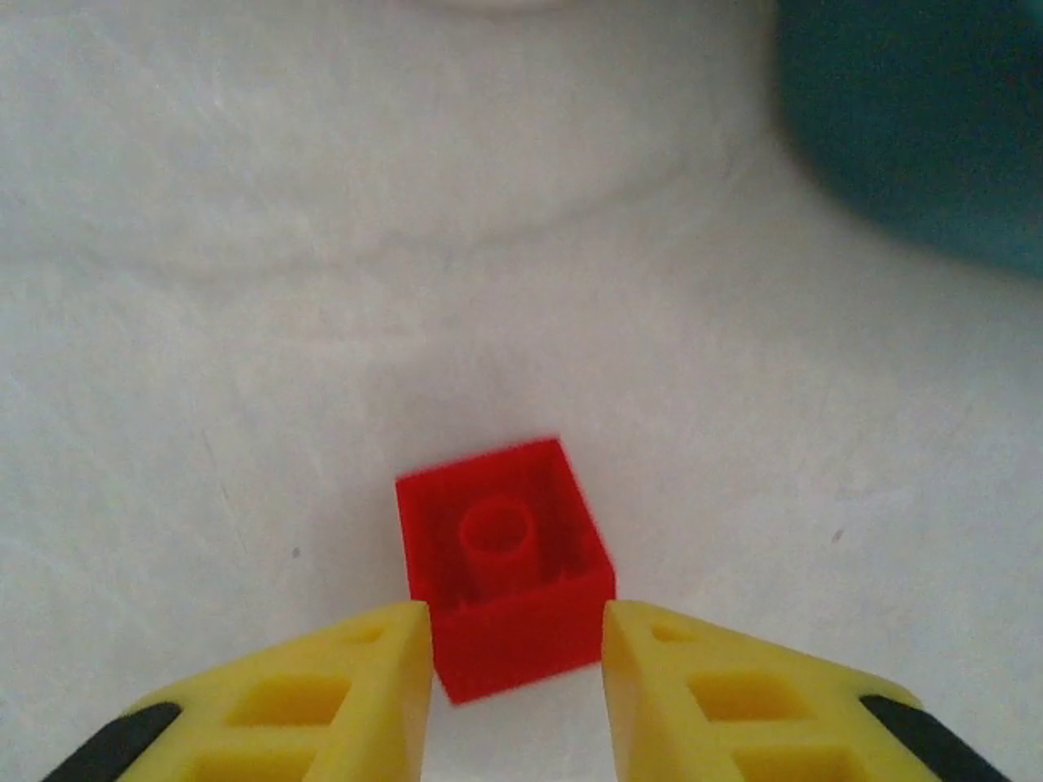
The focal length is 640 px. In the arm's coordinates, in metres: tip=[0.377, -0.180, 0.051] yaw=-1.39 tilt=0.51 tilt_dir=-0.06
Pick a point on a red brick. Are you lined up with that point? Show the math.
Red brick: pixel (502, 554)
Going straight down, the gripper lands at: (508, 613)
Gap right in the image ≈ 0.000 m
Gap up in the image ≈ 0.009 m
Image right, in the arm's axes = (cos(yaw), sin(yaw)) = (cos(-1.39), sin(-1.39)) = (0.180, -0.984)
Image up, in the arm's axes = (-sin(yaw), cos(yaw)) = (0.984, 0.180)
Move = gap right * image right + gap up * image up = 0.000 * (0.180, -0.984) + 0.009 * (0.984, 0.180) = (0.009, 0.002) m
Target = tip + move = (0.377, -0.180) + (0.009, 0.002) = (0.386, -0.178) m
Length of the move = sqrt(0.009^2 + 0.002^2) = 0.009 m
Lined up (within 0.02 m)? 0.009 < 0.02, so yes
